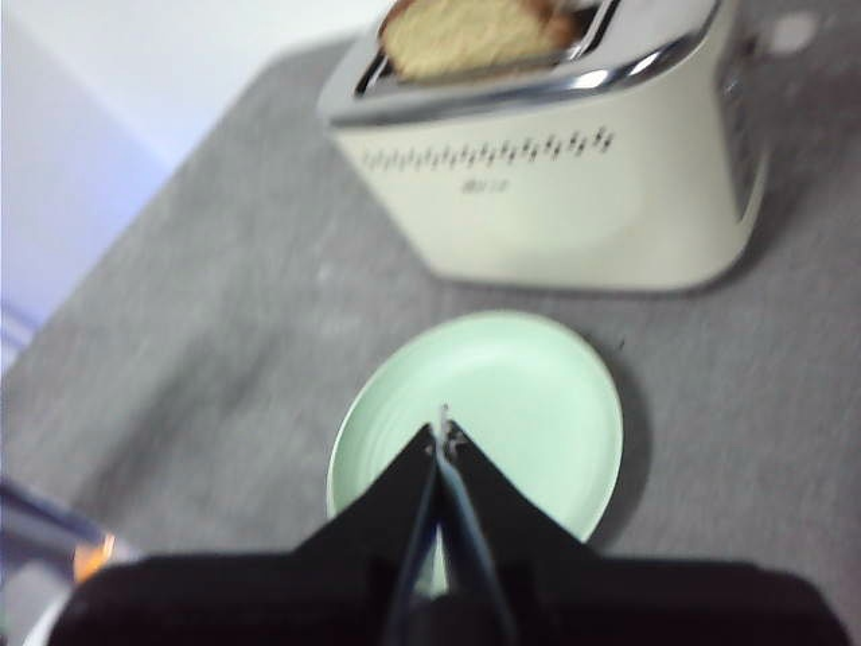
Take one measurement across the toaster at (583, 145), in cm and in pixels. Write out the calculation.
Physical size: about 26.1 cm
Endpoints: (338, 145), (763, 145)
Apparent size = 763 - 338 = 425 px
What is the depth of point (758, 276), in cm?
38.6
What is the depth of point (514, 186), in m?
0.356
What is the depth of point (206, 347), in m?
0.615
